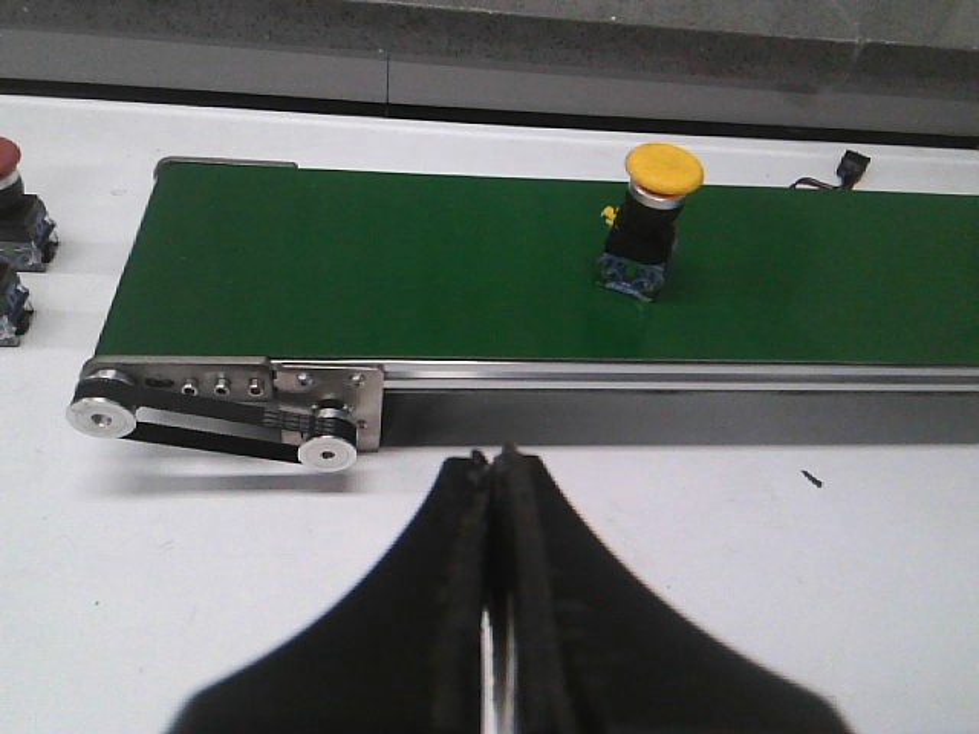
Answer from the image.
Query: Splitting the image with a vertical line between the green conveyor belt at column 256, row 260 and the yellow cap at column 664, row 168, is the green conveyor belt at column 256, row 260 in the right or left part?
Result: Left
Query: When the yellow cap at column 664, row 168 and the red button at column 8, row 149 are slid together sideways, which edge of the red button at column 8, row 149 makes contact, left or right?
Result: Right
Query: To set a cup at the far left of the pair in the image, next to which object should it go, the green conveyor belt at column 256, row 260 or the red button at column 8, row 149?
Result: The red button
